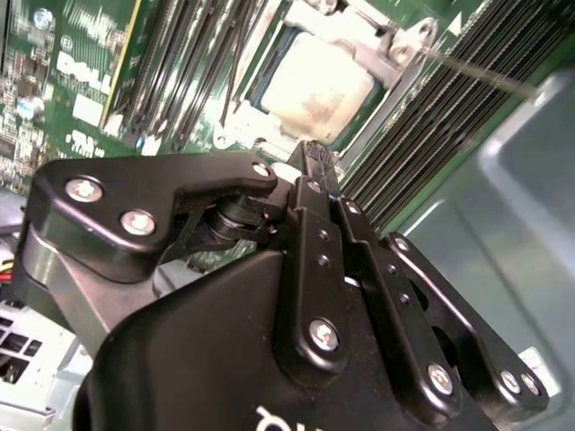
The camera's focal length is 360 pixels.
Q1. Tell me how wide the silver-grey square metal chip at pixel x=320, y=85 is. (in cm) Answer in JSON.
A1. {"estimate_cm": 4.2}

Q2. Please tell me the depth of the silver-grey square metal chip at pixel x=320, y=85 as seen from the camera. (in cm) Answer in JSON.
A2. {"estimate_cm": 16.4}

